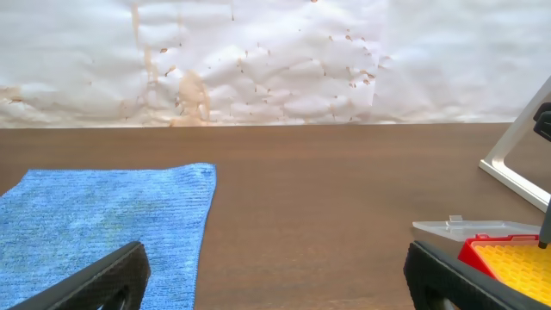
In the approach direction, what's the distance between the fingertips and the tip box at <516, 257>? 0.119 meters
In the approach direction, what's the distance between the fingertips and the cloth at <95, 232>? 0.171 meters
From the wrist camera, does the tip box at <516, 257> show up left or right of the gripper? Right
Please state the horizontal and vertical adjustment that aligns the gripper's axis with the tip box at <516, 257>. 0.208 meters right and 0.112 meters down
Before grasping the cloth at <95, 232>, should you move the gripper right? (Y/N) N
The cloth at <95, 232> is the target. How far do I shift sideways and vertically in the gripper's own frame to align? 0.221 meters left and 0.156 meters down
